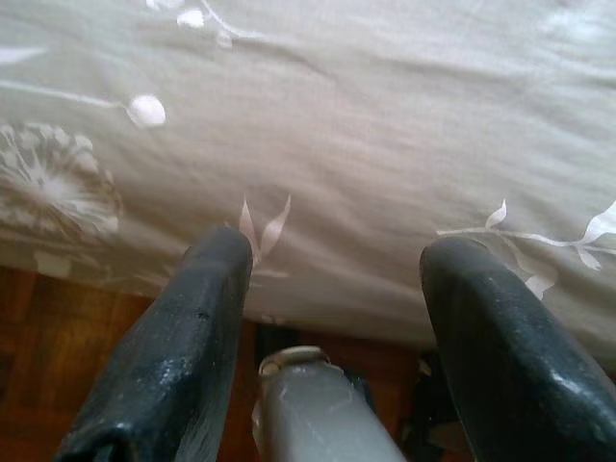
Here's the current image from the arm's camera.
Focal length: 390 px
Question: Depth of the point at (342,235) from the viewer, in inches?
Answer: approximately 9.5 in

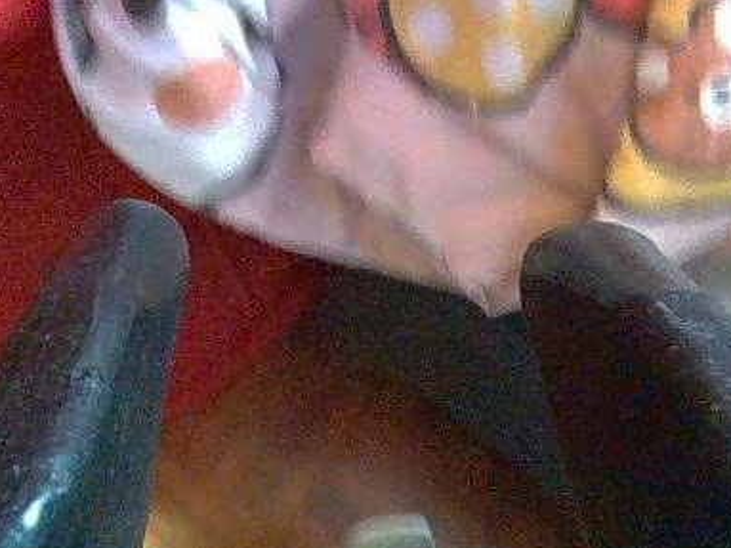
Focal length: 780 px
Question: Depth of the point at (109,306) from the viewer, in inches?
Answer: approximately 2.8 in

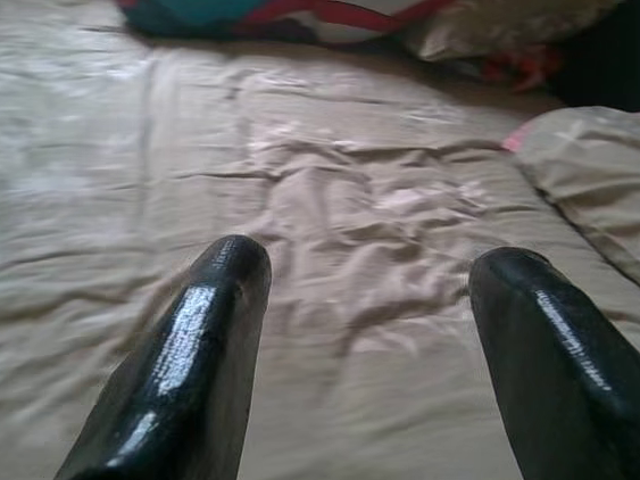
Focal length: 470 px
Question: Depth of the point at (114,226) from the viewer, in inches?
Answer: approximately 19.0 in

